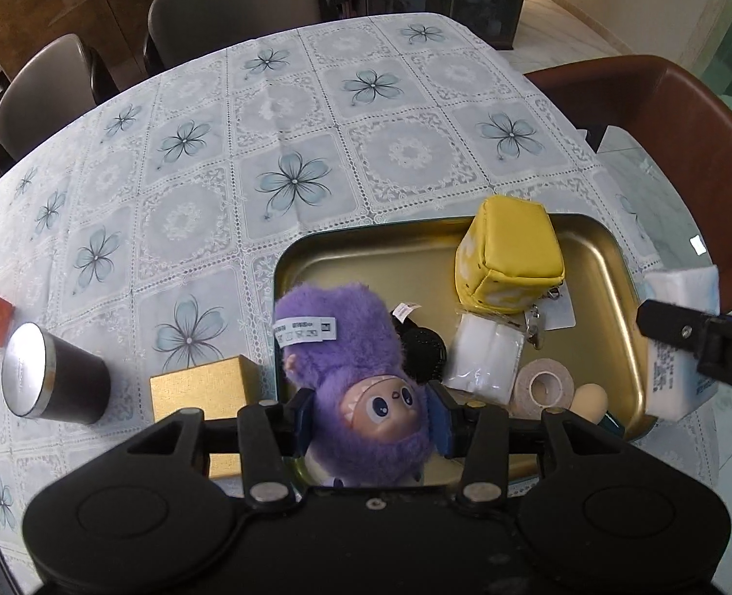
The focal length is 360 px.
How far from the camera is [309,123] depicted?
0.385 metres

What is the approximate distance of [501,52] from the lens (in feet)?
5.259

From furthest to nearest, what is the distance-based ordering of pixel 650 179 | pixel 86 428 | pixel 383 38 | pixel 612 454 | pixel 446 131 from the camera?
pixel 650 179
pixel 383 38
pixel 446 131
pixel 86 428
pixel 612 454

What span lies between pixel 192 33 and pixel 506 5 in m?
1.642

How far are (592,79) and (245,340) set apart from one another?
75.1cm

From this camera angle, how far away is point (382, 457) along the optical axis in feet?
0.373

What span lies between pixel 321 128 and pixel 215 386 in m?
0.296

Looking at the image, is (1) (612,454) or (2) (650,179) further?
(2) (650,179)

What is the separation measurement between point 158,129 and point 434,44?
0.423m

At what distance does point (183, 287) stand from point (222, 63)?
396 millimetres

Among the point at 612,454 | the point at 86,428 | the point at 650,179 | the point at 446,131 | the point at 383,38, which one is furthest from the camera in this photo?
the point at 650,179

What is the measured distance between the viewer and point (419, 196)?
337mm

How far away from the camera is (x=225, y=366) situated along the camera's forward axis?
0.248 metres

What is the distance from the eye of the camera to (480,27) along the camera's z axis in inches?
59.65

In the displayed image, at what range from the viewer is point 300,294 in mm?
142

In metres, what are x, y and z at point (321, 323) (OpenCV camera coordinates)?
(-0.016, 0.009, 0.134)

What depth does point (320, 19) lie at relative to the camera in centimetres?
81.8

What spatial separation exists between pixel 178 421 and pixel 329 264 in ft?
0.750

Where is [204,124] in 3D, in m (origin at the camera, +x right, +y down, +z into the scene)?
(-0.212, -0.225, 0.401)

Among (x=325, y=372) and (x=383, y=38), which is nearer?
(x=325, y=372)

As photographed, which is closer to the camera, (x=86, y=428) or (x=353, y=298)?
(x=353, y=298)

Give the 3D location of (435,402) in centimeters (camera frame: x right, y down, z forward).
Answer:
(2.4, 3.6, 12.0)

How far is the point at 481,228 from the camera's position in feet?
0.789
